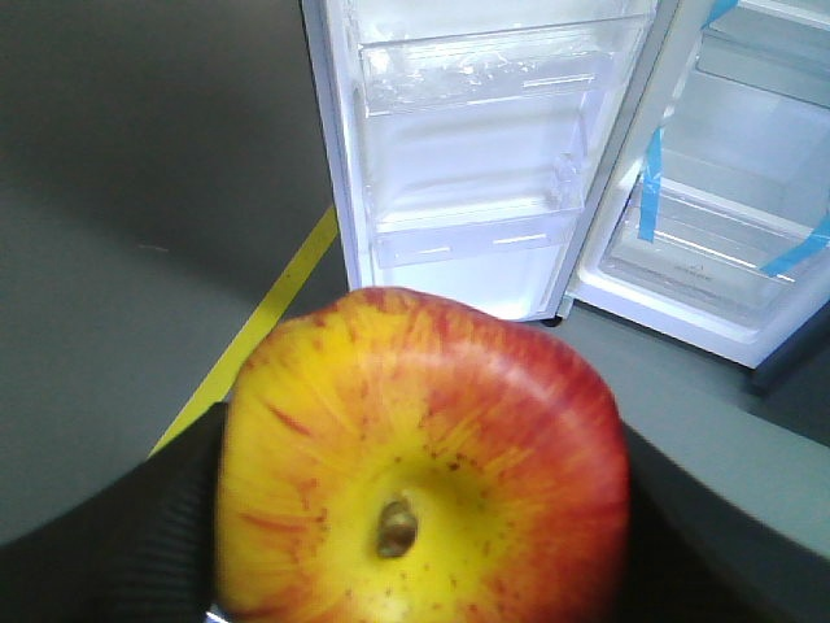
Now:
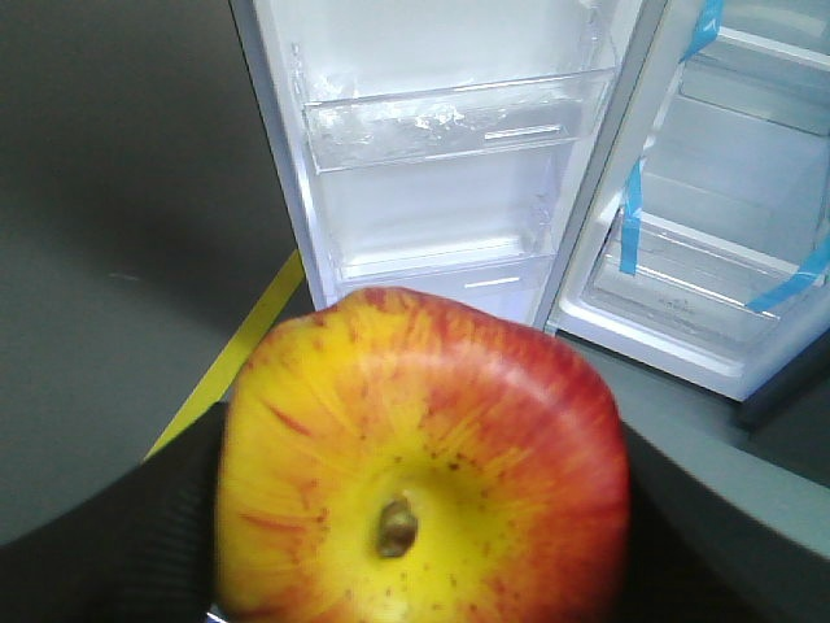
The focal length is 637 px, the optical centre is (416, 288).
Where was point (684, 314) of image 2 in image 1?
[699, 281]
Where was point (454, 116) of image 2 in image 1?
[497, 61]
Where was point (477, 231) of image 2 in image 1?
[506, 190]
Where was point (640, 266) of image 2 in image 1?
[658, 232]
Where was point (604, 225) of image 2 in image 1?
[625, 190]
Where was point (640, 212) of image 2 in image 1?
[659, 177]
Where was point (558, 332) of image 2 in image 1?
[575, 303]
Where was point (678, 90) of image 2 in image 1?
[695, 65]
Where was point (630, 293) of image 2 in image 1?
[647, 262]
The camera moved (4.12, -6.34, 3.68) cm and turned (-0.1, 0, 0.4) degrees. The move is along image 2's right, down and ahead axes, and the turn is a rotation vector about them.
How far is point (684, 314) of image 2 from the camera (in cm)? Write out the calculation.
In image 1: (699, 281)
Lens distortion: small
Without the rotation = (699, 281) rotated by (0.1, 0, -0.4) degrees = (699, 278)
Shift in y = 278 - 314 = -36 px
Pixels from centre = 278 - 288 = -10 px
Depth = (focal length × move down - pixels from centre × move ahead) / shift = (637 × (-6.34) - (-10) × 3.68) / (-36) = (-4038.58 - (-36.8)) / (-36) = -4001.78 / (-36) = 111.2 cm
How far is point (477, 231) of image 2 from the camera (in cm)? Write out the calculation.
In image 1: (506, 190)
Lens distortion: small
Without the rotation = (506, 190) rotated by (0.1, 0, -0.4) degrees = (505, 188)
Shift in y = 188 - 231 = -43 px
Pixels from centre = 188 - 288 = -100 px
Depth = (focal length × move down - pixels from centre × move ahead) / shift = (637 × (-6.34) - (-100) × 3.68) / (-43) = (-4038.58 - (-368)) / (-43) = -3670.58 / (-43) = 85.4 cm
